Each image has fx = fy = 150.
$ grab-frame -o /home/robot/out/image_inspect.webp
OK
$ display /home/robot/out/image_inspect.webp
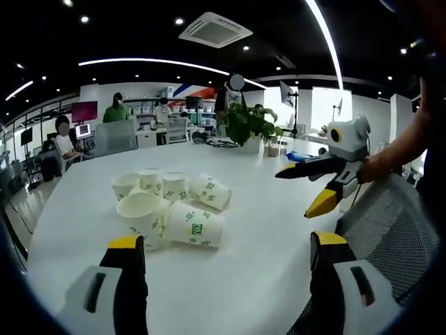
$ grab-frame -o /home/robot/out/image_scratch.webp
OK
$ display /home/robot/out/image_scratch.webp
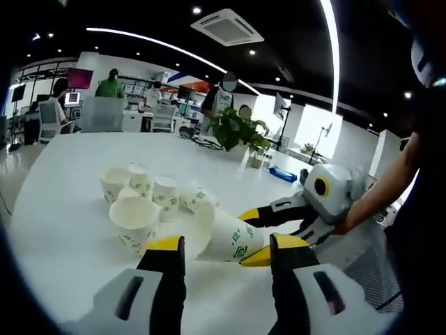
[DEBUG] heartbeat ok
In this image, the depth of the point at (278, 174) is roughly 0.81 metres.
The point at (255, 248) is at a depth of 0.16 metres.
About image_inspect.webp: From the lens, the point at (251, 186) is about 0.45 metres away.
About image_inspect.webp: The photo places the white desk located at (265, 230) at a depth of 0.26 metres.
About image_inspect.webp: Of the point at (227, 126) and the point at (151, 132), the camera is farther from the point at (151, 132).
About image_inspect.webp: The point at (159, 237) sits 0.20 metres from the camera.
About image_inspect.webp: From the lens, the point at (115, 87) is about 3.24 metres away.
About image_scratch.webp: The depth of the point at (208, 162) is 0.74 metres.
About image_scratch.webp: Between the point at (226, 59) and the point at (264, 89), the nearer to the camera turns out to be the point at (226, 59).
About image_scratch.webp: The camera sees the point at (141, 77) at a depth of 3.75 metres.
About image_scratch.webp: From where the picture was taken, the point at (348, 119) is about 3.92 metres away.
